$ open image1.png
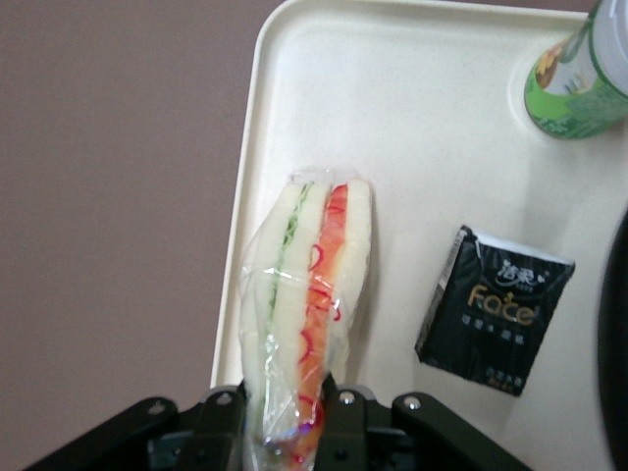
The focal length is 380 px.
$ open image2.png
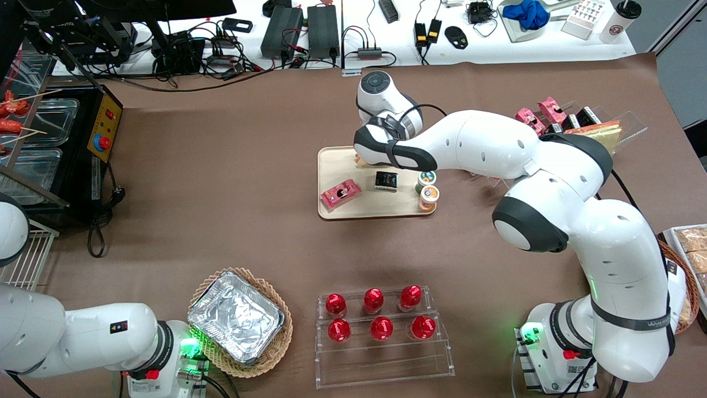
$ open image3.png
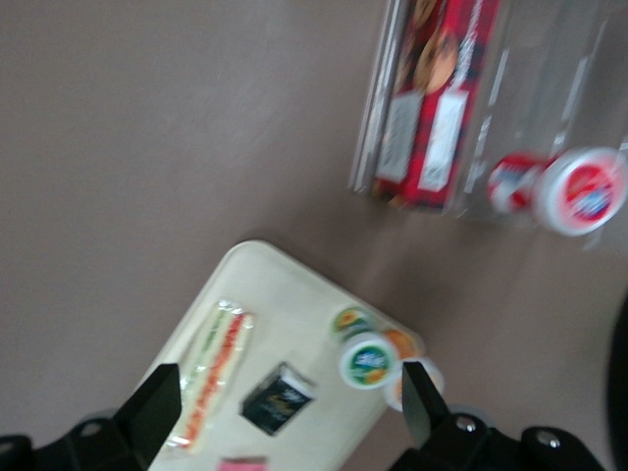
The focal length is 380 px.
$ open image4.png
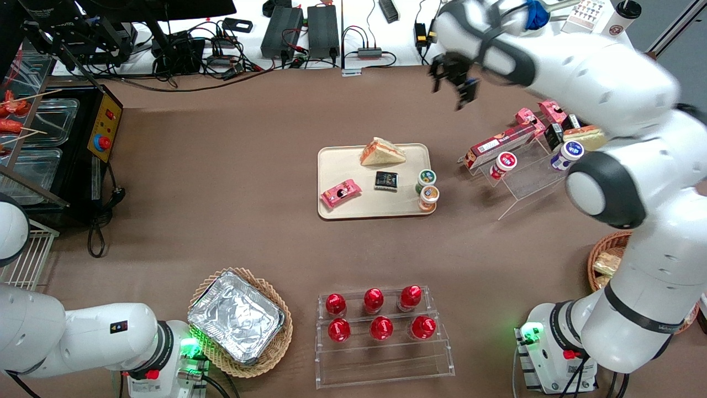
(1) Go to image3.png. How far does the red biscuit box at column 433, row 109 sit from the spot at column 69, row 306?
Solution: 0.414 m
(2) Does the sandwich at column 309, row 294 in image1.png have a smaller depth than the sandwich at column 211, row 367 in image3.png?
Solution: yes
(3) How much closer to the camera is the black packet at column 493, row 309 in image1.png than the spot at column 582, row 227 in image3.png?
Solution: 0.080 m
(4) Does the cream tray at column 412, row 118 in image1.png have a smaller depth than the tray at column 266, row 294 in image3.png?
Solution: yes
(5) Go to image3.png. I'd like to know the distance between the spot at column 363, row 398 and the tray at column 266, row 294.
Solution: 0.186 m
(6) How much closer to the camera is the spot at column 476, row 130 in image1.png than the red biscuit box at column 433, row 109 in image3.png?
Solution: 0.084 m
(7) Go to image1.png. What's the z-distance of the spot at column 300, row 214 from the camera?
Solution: 0.178 m
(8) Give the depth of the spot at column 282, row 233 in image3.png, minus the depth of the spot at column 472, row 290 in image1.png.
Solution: 0.230 m
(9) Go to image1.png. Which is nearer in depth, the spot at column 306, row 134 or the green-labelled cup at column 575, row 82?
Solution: the green-labelled cup at column 575, row 82
